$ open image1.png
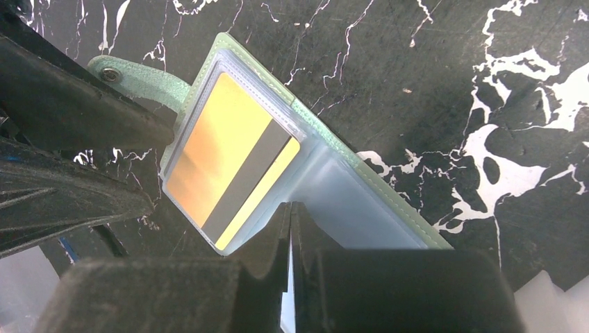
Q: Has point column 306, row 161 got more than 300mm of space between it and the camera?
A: no
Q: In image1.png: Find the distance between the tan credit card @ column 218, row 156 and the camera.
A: about 159mm
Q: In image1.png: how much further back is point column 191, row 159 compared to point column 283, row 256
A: about 88mm
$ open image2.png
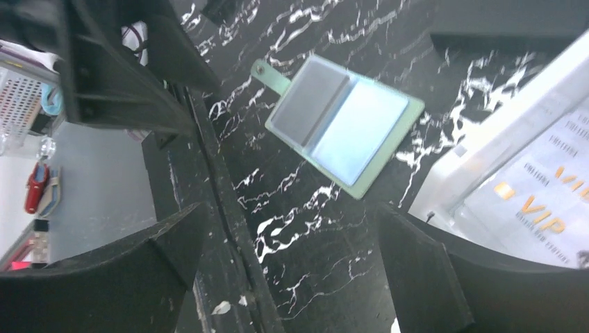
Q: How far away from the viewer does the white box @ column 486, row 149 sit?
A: about 173mm
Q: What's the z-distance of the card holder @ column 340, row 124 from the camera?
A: about 306mm
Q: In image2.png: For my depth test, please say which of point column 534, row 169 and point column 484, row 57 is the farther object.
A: point column 484, row 57
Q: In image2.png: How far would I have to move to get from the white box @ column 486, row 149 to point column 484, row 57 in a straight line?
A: about 124mm
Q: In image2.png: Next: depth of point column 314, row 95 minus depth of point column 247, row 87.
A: about -92mm
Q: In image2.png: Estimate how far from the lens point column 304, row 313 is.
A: about 286mm
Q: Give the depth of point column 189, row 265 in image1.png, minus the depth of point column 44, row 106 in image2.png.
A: -685mm
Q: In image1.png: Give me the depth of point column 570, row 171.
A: about 98mm
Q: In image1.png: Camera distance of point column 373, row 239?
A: about 133mm
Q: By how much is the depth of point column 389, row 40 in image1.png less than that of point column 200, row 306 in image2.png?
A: 244mm
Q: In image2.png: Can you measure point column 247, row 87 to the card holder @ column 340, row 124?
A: about 171mm
